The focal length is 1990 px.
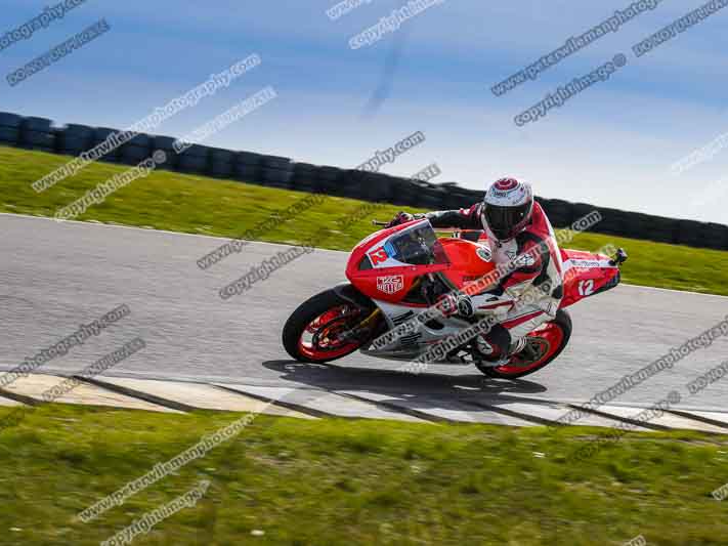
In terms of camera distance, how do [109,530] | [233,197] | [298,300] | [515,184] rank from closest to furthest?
[109,530], [515,184], [298,300], [233,197]

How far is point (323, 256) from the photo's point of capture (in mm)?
25566

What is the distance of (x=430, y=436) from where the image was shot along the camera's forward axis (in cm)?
1230

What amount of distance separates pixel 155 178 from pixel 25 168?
2.96 m

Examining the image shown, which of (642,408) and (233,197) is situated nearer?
(642,408)

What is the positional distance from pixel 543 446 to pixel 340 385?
2759 mm

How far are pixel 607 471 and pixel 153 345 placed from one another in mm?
4837

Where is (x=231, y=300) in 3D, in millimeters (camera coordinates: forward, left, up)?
(19149, 1273, -267)

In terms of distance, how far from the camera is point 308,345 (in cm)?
1564

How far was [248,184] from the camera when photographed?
3717 cm

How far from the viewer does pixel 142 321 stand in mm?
16637

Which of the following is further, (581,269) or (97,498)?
(581,269)

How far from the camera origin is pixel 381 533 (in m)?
9.42

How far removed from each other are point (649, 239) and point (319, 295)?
2472 cm

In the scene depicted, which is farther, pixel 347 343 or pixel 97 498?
pixel 347 343

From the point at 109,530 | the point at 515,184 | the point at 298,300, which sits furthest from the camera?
the point at 298,300

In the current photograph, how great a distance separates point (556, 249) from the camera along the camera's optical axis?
51.6ft

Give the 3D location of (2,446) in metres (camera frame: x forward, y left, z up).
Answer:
(10.14, 1.84, -0.88)

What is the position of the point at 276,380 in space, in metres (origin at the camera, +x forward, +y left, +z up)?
(14.66, 0.64, -0.79)

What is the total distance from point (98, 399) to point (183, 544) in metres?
3.90

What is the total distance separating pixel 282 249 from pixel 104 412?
13967 millimetres

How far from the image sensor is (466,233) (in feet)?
55.5

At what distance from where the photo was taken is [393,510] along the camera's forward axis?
994cm
